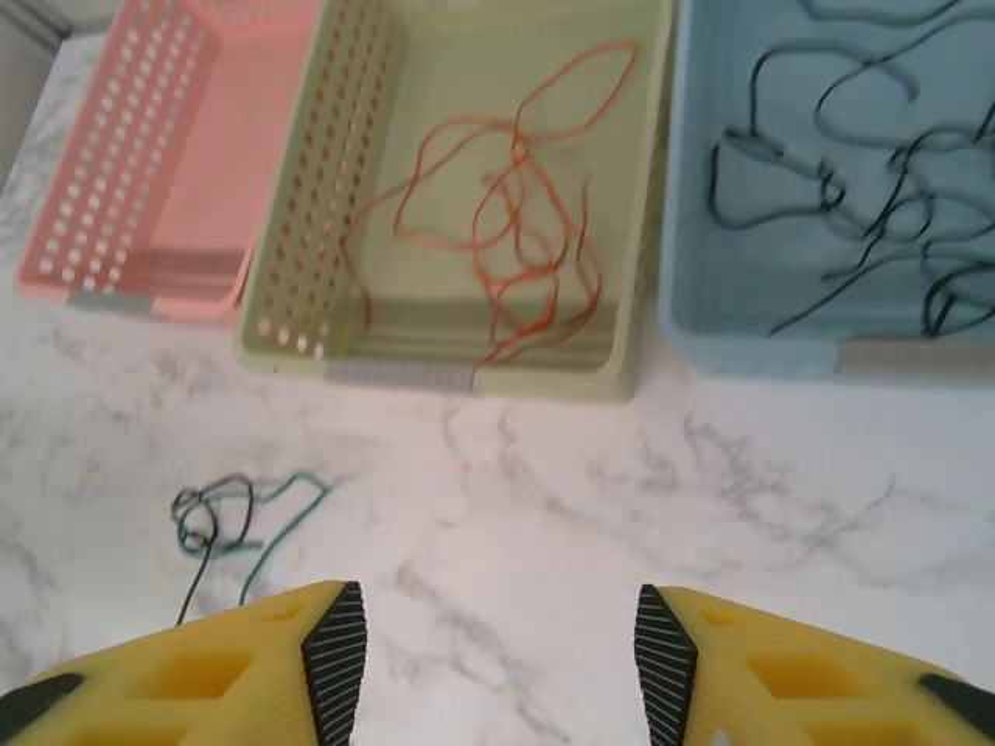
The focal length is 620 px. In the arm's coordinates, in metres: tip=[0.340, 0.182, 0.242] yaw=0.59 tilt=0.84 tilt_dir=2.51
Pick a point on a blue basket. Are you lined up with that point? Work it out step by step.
Blue basket: pixel (734, 283)
Spot straight below the gripper: (670, 594)
Gap right in the image ≈ 0.047 m
Gap up in the image ≈ 0.153 m
Image right, in the arm's axes = (cos(yaw), sin(yaw)) = (cos(0.59), sin(0.59)) = (0.831, 0.556)
Image up, in the arm's axes = (-sin(yaw), cos(yaw)) = (-0.556, 0.831)
Move = gap right × image right + gap up × image up = 0.047 × (0.831, 0.556) + 0.153 × (-0.556, 0.831) = (-0.046, 0.153) m
Goal = tip + move = (0.340, 0.182) + (-0.046, 0.153) = (0.294, 0.335) m
Distance to move = √((-0.046)² + 0.153²) = 0.160 m
Lined up (within 0.02 m)? 0.160 ≥ 0.02, so no
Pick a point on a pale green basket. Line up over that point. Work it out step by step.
Pale green basket: pixel (451, 58)
Spot straight below the gripper: (670, 594)
Gap right in the image ≈ -0.117 m
Gap up in the image ≈ 0.355 m
Image right, in the arm's axes = (cos(yaw), sin(yaw)) = (cos(0.59), sin(0.59)) = (0.831, 0.556)
Image up, in the arm's axes = (-sin(yaw), cos(yaw)) = (-0.556, 0.831)
Move = gap right × image right + gap up × image up = -0.117 × (0.831, 0.556) + 0.355 × (-0.556, 0.831) = (-0.295, 0.230) m
Goal = tip + move = (0.340, 0.182) + (-0.295, 0.230) = (0.045, 0.412) m
Distance to move = √((-0.295)² + 0.230²) = 0.374 m
Lined up already (within 0.02 m)? 0.374 ≥ 0.02, so no
